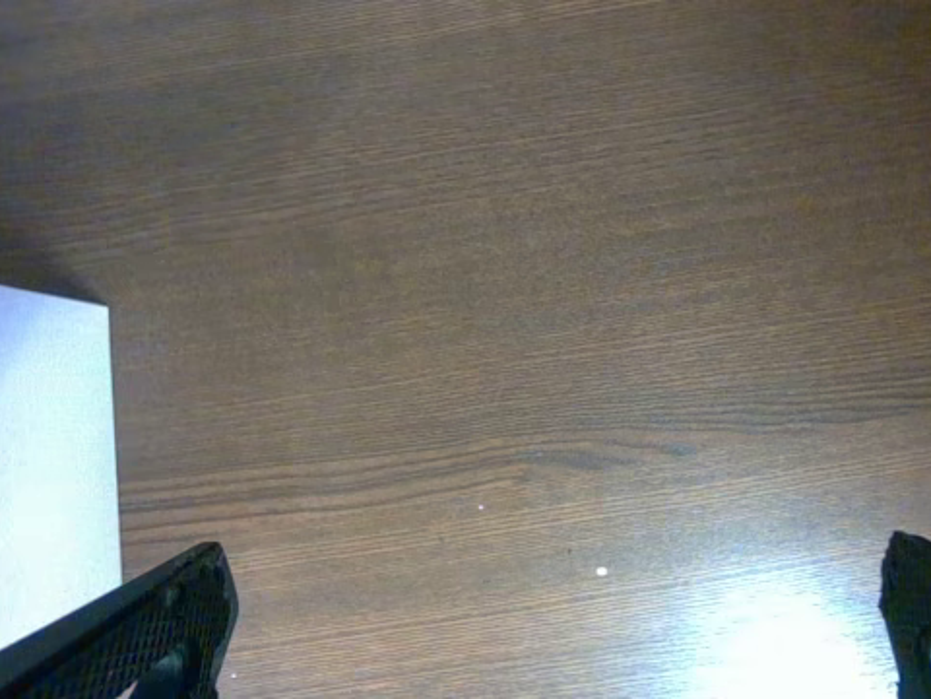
State whether the box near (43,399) appears left or right of the gripper. left
Advance the TCP 10cm along its approach direction: would it remain short of the box? Write 1 for yes and 0 for no. 1
